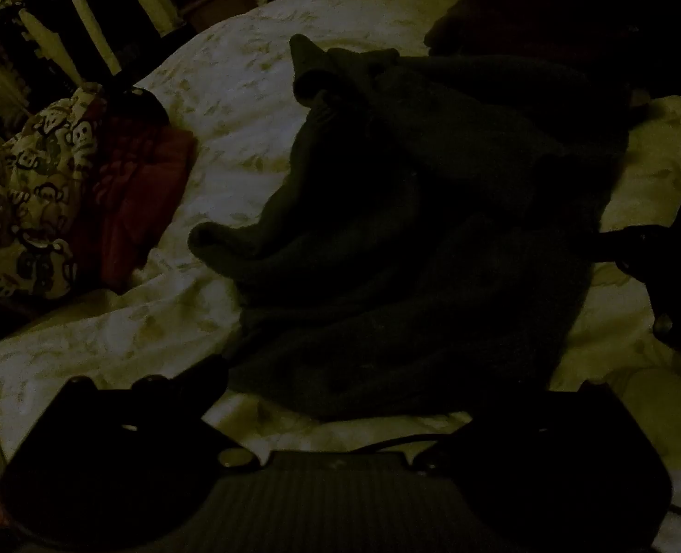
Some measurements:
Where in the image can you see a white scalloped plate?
I can't find the white scalloped plate in this picture.

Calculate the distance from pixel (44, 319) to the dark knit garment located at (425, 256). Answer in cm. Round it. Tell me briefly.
Roughly 46 cm in a straight line.

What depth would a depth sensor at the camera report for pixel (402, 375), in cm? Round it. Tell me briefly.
Pixel (402, 375) sits about 23 cm away.

